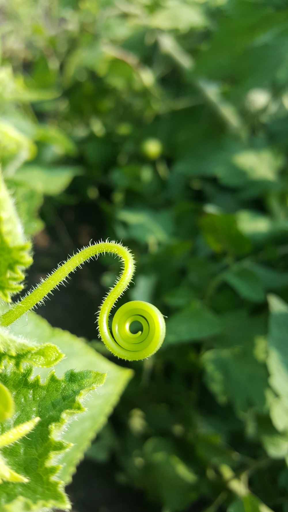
the spiral coil of tendril seen at (138, 339) how wide
Reply in plain English. Something like 10 millimetres.
